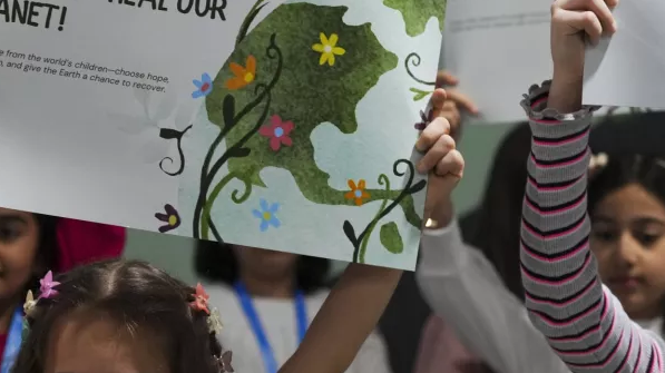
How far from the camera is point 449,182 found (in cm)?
161

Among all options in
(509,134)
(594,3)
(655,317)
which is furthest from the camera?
(509,134)

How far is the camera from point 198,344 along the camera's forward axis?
1.68 m

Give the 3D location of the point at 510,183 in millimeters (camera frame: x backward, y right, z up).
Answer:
(-2805, 428, 8)

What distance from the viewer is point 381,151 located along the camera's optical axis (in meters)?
1.56

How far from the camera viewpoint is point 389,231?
61.0 inches

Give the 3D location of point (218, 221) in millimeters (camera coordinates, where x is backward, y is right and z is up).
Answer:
(-1553, -151, -46)

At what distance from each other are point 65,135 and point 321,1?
15.1 inches

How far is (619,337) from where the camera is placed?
5.28ft

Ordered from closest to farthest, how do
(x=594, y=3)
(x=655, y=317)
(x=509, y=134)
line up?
(x=594, y=3), (x=655, y=317), (x=509, y=134)

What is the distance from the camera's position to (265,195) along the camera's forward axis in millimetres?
1560

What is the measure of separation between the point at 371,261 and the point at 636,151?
1.35 metres

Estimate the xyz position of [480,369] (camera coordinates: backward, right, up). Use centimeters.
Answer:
(-272, 35, -43)

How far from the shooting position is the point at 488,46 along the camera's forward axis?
8.17 ft

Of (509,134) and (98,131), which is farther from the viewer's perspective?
(509,134)

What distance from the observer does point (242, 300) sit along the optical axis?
9.03 feet

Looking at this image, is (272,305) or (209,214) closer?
(209,214)

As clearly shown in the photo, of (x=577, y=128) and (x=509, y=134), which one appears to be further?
(x=509, y=134)

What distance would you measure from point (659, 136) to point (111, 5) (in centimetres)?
168

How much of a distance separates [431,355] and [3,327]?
1060 mm

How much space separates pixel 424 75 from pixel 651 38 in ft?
1.01

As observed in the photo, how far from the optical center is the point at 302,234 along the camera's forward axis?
1.55 meters

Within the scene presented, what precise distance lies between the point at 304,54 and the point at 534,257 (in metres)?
0.42
